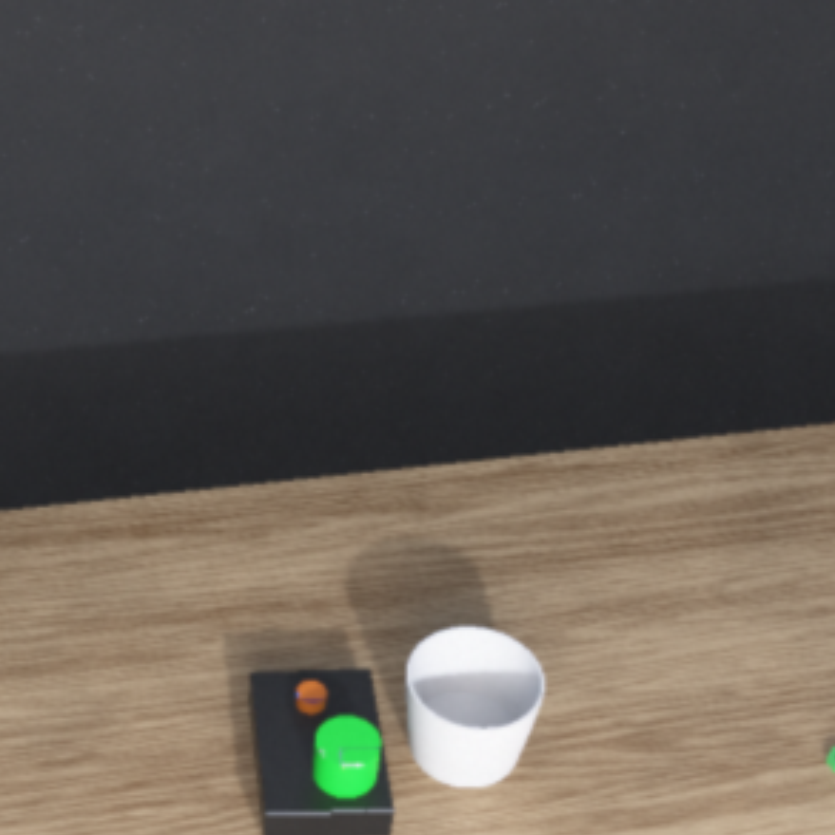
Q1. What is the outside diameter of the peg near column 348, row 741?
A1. 3.3 centimetres

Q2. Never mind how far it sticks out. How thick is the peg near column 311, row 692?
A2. 1.6 centimetres

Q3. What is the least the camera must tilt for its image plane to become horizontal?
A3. 49 deg

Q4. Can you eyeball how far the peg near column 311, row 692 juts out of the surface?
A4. 0.8 centimetres

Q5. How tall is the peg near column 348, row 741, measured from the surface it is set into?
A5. 2.4 centimetres

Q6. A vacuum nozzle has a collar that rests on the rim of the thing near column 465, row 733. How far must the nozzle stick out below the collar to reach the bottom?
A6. 4.5 centimetres

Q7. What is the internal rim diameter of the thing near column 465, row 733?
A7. 6.9 centimetres

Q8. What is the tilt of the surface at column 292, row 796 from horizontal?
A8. 0 deg

